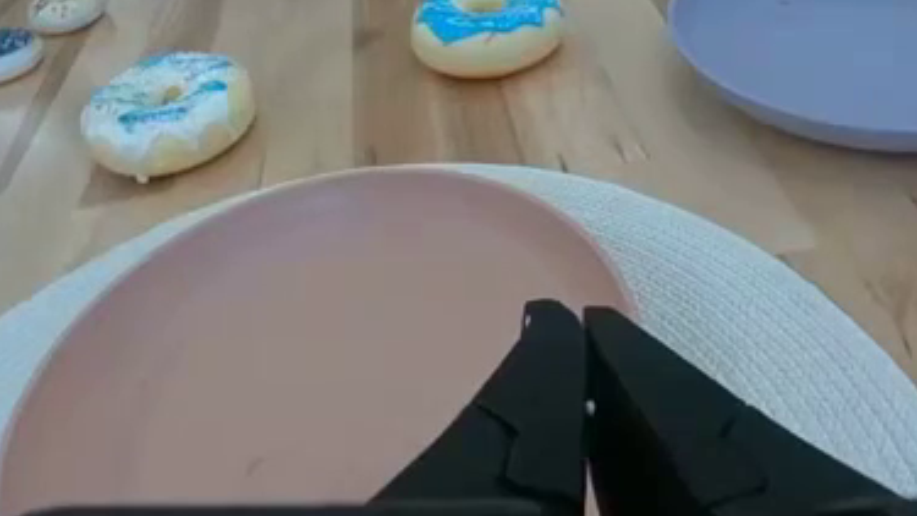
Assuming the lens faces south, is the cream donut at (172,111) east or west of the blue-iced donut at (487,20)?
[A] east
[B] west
[A]
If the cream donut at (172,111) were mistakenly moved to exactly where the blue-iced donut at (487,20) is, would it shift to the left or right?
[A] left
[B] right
[B]
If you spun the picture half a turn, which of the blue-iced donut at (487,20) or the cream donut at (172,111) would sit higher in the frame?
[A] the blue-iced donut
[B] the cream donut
[B]
